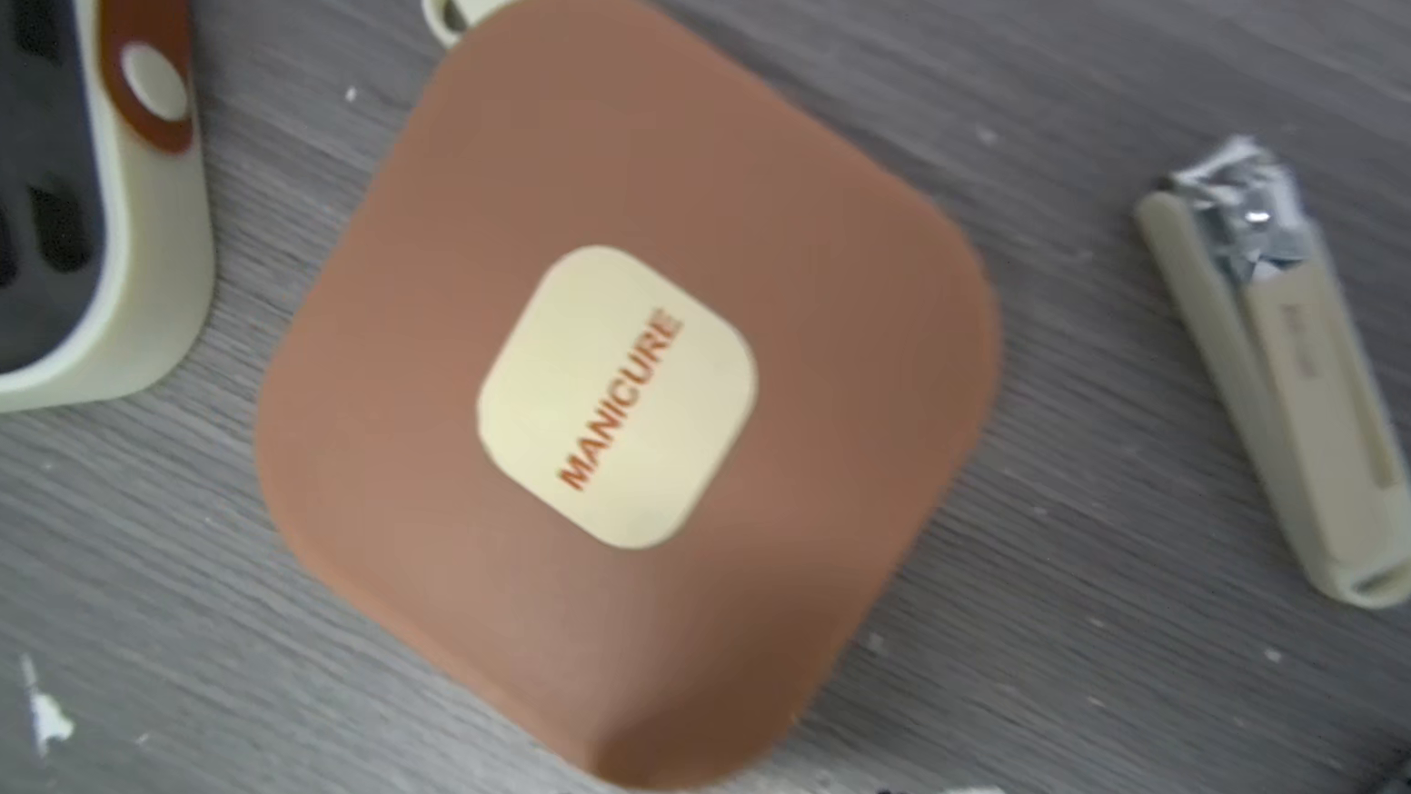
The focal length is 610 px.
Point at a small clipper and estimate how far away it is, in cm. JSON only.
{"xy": [1236, 241], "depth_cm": 10.8}
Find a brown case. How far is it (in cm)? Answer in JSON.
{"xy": [630, 385], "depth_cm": 9.6}
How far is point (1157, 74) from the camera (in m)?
0.119
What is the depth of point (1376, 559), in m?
0.112
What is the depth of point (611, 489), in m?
0.096
